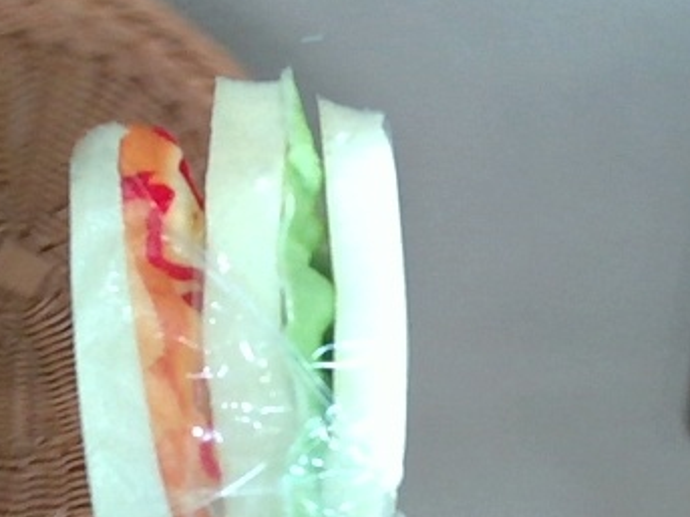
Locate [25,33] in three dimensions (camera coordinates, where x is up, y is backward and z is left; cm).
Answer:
(9.7, -33.7, 13.7)

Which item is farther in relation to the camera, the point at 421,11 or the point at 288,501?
the point at 421,11

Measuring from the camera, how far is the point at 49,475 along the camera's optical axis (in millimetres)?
411

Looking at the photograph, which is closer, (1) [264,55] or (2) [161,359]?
(2) [161,359]

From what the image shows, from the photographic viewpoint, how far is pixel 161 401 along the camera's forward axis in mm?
106

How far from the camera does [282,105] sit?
0.125 meters

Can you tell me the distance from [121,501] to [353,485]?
31mm

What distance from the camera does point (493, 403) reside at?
45.0cm

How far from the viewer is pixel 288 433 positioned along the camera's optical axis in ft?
0.349

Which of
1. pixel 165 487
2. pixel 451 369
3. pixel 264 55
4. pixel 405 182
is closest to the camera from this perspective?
pixel 165 487

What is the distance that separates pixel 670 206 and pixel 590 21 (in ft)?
0.360

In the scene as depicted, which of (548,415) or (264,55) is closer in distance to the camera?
(264,55)

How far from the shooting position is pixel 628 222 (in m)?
0.417

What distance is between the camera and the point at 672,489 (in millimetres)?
485

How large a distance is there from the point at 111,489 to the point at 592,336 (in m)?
0.378

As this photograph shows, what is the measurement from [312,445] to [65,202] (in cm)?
29.2

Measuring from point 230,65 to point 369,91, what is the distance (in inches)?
3.31

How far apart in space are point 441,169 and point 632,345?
0.515 ft

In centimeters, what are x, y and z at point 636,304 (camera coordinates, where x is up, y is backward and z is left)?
(-2.6, -43.5, -16.3)

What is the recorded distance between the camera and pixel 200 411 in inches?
4.18

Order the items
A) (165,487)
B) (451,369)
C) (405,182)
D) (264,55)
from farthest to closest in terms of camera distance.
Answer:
(451,369), (405,182), (264,55), (165,487)

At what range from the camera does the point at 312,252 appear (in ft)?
0.377

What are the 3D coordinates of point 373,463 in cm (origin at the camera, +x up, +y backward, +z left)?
(-2.8, -10.6, -0.4)
